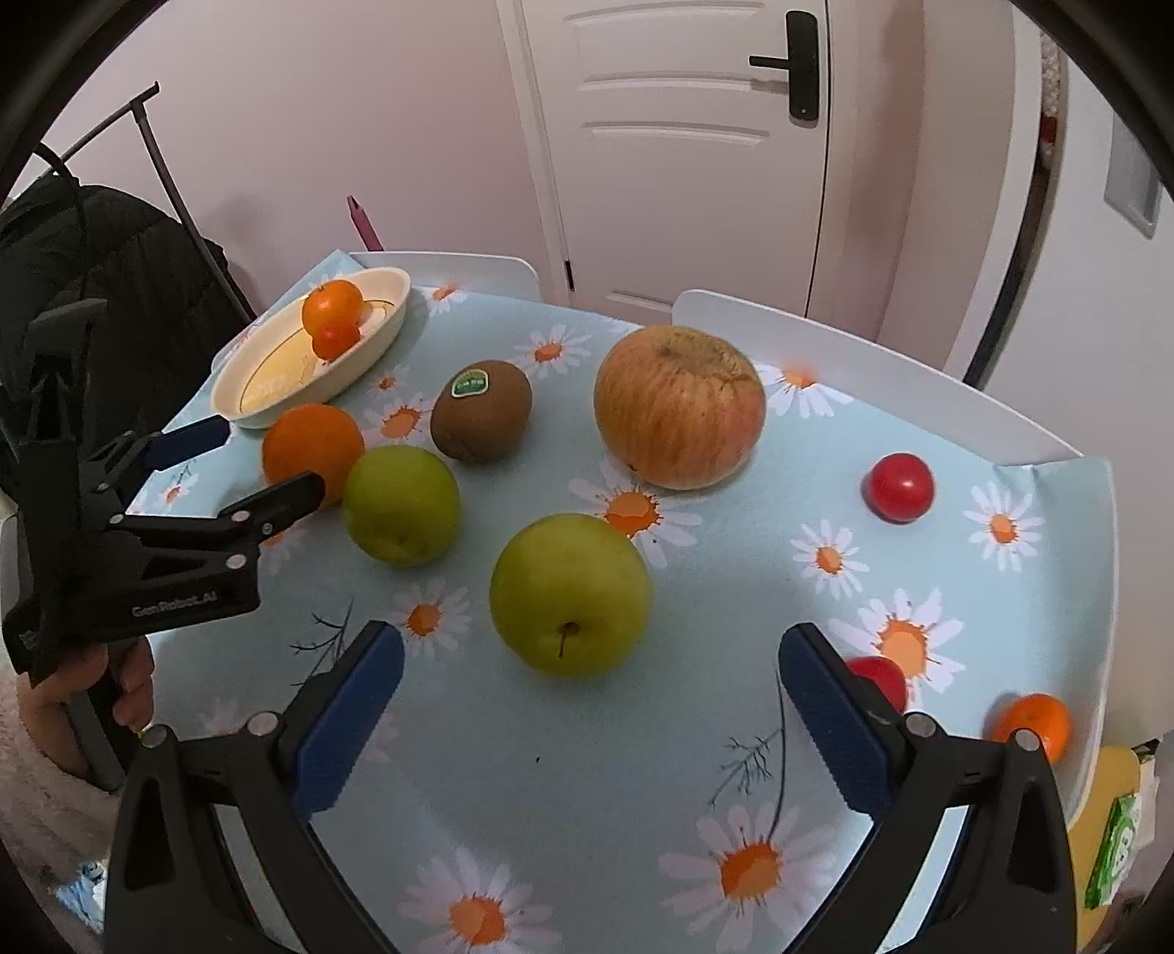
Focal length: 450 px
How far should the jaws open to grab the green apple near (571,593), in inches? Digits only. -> 2.0
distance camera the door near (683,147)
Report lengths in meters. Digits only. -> 0.818
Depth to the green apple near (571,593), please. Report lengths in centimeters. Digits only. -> 12.5
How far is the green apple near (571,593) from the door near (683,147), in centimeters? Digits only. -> 113.6
